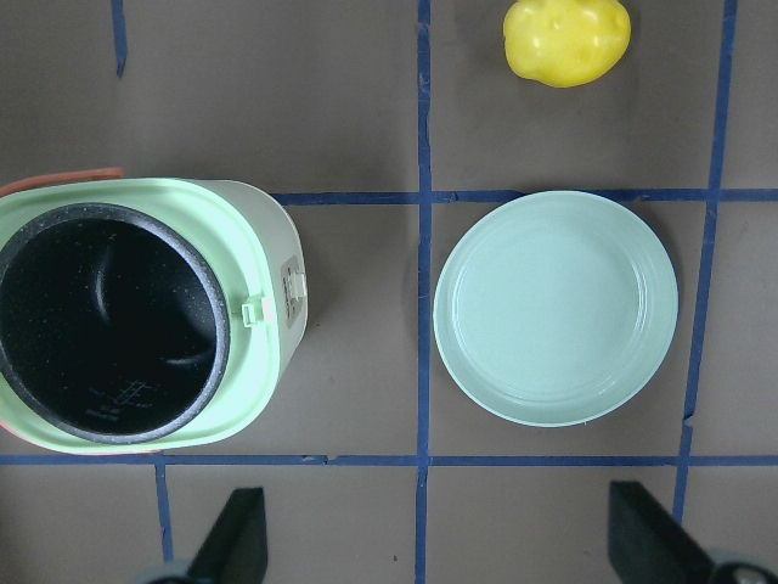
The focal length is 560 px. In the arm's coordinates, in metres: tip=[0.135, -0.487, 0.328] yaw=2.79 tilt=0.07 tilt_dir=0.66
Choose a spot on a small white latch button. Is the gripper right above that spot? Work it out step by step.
Small white latch button: pixel (297, 285)
Spot straight below the gripper: (419, 302)
Gap right in the image ≈ -0.088 m
Gap up in the image ≈ 0.028 m
Image right, in the arm's axes = (cos(yaw), sin(yaw)) = (cos(2.79), sin(2.79)) = (-0.939, 0.344)
Image up, in the arm's axes = (-sin(yaw), cos(yaw)) = (-0.344, -0.939)
Move = gap right * image right + gap up * image up = -0.088 * (-0.939, 0.344) + 0.028 * (-0.344, -0.939) = (0.073, -0.057) m
Goal = tip + move = (0.135, -0.487) + (0.073, -0.057) = (0.208, -0.544) m
Length of the move = sqrt(0.073^2 + (-0.057)^2) = 0.093 m
Lined up (within 0.02 m)? 0.093 >= 0.02, so no
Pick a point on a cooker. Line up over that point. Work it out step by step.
Cooker: pixel (261, 243)
Spot straight below the gripper: (419, 302)
Gap right in the image ≈ -0.092 m
Gap up in the image ≈ 0.062 m
Image right, in the arm's axes = (cos(yaw), sin(yaw)) = (cos(2.79), sin(2.79)) = (-0.939, 0.344)
Image up, in the arm's axes = (-sin(yaw), cos(yaw)) = (-0.344, -0.939)
Move = gap right * image right + gap up * image up = -0.092 * (-0.939, 0.344) + 0.062 * (-0.344, -0.939) = (0.065, -0.090) m
Goal = tip + move = (0.135, -0.487) + (0.065, -0.090) = (0.200, -0.577) m
Length of the move = sqrt(0.065^2 + (-0.090)^2) = 0.111 m
Lined up to begin with (within 0.02 m)? 0.111 >= 0.02, so no
